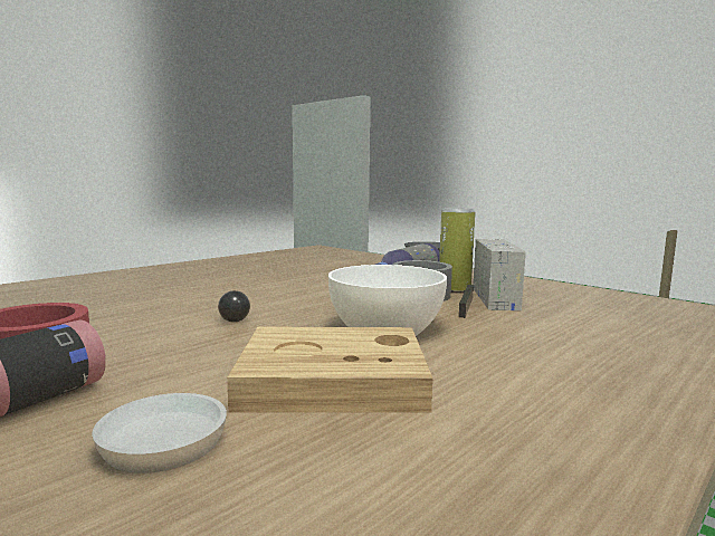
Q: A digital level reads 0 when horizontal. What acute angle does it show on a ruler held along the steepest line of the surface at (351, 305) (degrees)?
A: roughly 77°
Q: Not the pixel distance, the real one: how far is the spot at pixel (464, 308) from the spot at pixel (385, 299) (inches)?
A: roughly 7 inches
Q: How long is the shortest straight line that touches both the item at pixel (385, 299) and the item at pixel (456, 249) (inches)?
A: roughly 6 inches
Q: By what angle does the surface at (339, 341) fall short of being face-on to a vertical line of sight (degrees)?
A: roughly 0°
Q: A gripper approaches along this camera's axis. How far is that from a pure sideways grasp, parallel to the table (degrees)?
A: roughly 11°
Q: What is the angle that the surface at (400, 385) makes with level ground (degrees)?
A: roughly 90°
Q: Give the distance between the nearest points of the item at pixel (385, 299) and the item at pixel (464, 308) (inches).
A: roughly 2 inches
